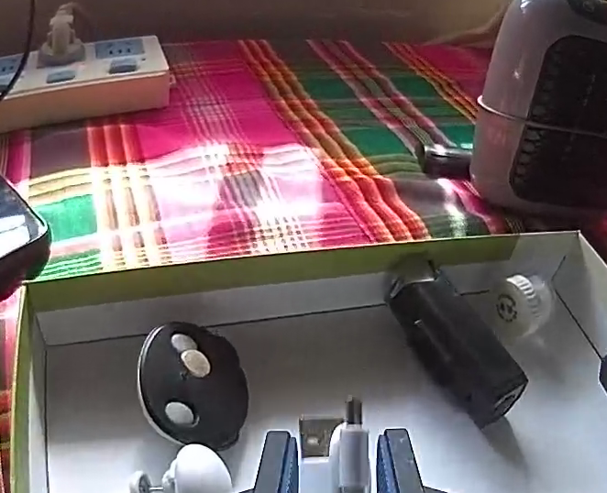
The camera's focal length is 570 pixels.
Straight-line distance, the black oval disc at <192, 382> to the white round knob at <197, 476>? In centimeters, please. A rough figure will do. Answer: 4 cm
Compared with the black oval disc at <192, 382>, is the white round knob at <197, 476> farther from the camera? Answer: No
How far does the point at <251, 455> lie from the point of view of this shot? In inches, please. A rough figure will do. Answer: 7 in
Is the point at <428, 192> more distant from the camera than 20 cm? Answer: Yes
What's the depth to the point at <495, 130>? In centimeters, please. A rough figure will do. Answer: 28 cm
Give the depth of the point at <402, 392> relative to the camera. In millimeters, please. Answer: 206 mm
